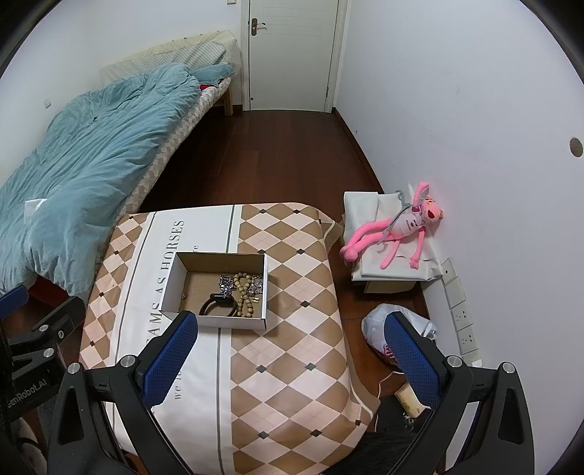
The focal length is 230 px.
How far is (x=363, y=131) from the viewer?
1.422m

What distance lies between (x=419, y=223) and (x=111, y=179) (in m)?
1.054

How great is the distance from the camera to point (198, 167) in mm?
1400

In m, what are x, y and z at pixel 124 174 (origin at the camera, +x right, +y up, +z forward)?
(-0.503, 0.223, 0.521)

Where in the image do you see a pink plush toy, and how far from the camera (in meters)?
(398, 228), 0.811 meters

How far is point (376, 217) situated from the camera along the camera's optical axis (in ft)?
2.996

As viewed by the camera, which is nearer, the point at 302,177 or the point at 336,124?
the point at 302,177

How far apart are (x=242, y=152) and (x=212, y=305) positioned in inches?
54.53

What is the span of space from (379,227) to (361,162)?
0.840 meters

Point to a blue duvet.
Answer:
(80, 157)

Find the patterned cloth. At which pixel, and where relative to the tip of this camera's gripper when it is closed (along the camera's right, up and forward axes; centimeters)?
(285, 329), offset (-1.0, -11.0, 26.1)

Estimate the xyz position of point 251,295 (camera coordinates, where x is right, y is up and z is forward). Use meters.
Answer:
(-0.074, -0.089, 0.420)

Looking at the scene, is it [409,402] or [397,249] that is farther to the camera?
[397,249]

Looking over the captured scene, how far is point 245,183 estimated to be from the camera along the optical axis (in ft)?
4.303

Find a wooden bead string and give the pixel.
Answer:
(244, 292)

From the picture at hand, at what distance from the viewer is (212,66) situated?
1308mm

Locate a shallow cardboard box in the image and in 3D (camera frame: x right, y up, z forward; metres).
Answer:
(215, 322), at (-0.124, -0.123, 0.349)

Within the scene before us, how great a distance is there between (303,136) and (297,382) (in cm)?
180.6

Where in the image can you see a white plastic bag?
[380, 325]

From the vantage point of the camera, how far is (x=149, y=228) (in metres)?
0.507

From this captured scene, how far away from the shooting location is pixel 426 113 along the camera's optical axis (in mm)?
689

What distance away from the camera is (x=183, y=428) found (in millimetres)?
262

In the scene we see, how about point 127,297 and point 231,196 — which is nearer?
point 127,297
